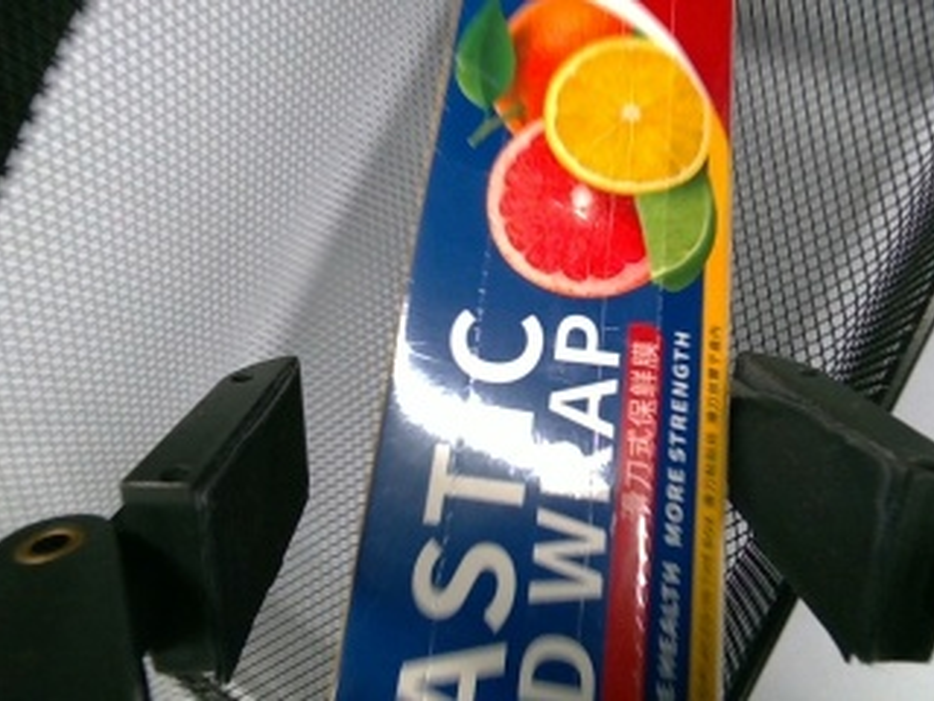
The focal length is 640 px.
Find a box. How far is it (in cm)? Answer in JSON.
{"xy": [585, 97], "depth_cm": 10.9}
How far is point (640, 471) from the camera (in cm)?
9.0
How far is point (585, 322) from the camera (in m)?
0.10
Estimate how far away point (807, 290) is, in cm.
17.9
